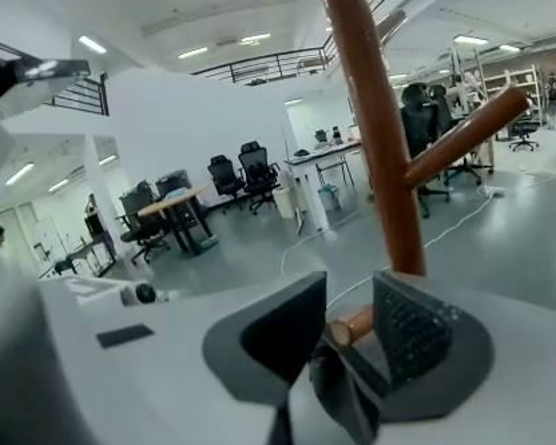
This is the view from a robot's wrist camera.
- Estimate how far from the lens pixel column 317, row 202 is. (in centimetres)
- 244.3 centimetres
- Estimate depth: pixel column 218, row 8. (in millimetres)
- 3730 millimetres
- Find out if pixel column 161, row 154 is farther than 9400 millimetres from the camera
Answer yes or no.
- No
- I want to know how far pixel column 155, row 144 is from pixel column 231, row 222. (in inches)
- 98.2 inches
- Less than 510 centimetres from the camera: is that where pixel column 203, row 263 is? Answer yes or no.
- Yes
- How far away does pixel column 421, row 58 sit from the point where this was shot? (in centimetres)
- 273.5 centimetres
